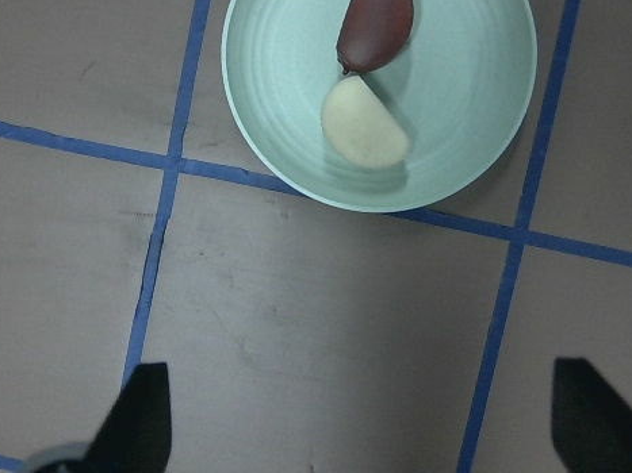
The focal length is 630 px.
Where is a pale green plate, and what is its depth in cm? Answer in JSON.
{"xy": [456, 88], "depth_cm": 42.2}
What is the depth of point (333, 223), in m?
0.434
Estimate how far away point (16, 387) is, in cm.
44.9
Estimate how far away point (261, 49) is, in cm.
42.2
